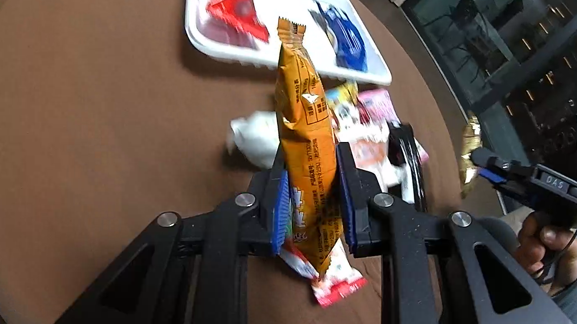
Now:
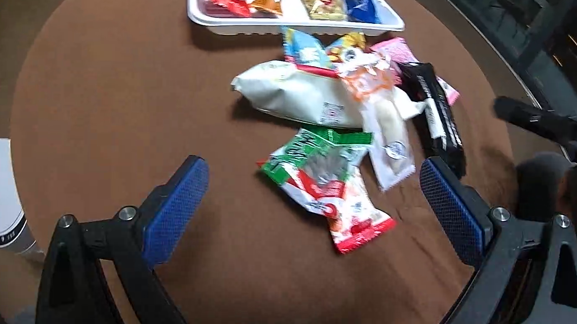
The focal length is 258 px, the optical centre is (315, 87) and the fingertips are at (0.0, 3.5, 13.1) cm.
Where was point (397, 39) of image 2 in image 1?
[382, 92]
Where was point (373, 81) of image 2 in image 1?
[369, 152]
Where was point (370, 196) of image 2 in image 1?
[348, 257]
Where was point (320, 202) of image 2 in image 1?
[308, 265]
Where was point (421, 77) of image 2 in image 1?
[402, 140]
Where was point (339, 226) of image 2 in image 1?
[319, 283]
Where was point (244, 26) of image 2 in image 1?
[242, 56]
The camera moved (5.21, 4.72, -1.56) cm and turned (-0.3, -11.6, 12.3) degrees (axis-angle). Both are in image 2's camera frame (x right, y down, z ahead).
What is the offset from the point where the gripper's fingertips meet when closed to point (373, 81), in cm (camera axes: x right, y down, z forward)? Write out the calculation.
In image 1: (369, 152)
Lens distortion: small
With the camera's turn undone = (369, 152) rotated by (0.3, 11.6, -12.3) degrees = (440, 135)
Parallax in x = 440 - 373 = 67 px
Pixels from centre = 440 - 315 = 125 px
Depth = (focal length × move right - pixels from centre × move ahead) / parallax = (258 × 5.21 - 125 × (-1.56)) / 67 = (1344.18 - (-195)) / 67 = 1539.18 / 67 = 23.0 cm
Right of the camera = (x - centre x) × depth / focal length = (373 - 315) × 23.0 / 258 = 5.2 cm
Down from the camera = (y - centre y) × depth / focal length = (81 - 87) × 23.0 / 258 = -0.5 cm
From the fingertips = (right, down, depth) - fingertips = (5.2, -0.5, 23.0) - (0.0, 3.5, 13.1) = (5.2, -4.0, 9.9) cm
Is that point where the fingertips would close? no
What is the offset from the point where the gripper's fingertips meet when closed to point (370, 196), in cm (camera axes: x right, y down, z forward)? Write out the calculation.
In image 1: (348, 257)
Lens distortion: too large to triangulate
Depth by eye ≈ 20.0 cm
Right of the camera ≈ 4.7 cm
Down from the camera ≈ 9.2 cm
From the fingertips = (right, down, depth) - fingertips = (4.7, 9.2, 20.0) - (0.0, 3.5, 13.1) = (4.7, 5.7, 6.9) cm
Is that point where the fingertips would close? no
